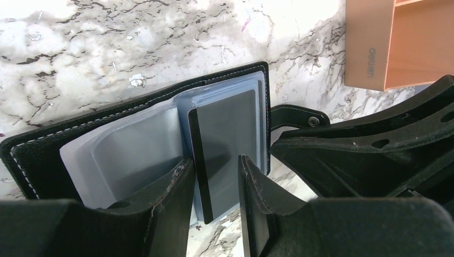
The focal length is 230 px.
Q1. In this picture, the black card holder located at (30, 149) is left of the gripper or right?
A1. Left, that's it.

